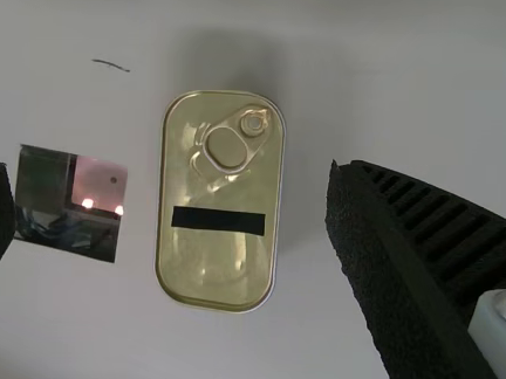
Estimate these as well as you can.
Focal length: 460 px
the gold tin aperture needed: 5.3cm
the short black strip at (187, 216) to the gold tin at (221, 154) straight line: 3.2cm
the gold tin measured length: 9.7cm
